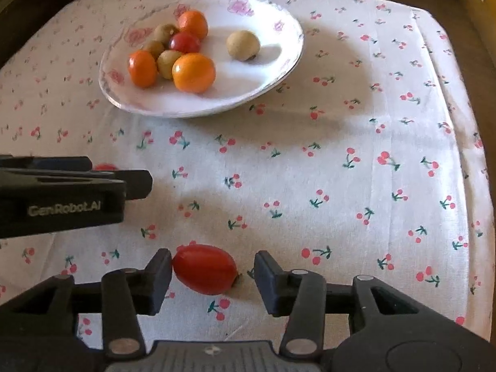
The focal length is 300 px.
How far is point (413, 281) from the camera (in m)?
0.156
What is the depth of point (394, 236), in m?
0.173
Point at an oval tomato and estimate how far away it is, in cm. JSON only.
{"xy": [205, 268], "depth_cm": 13.3}
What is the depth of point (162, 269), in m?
0.114
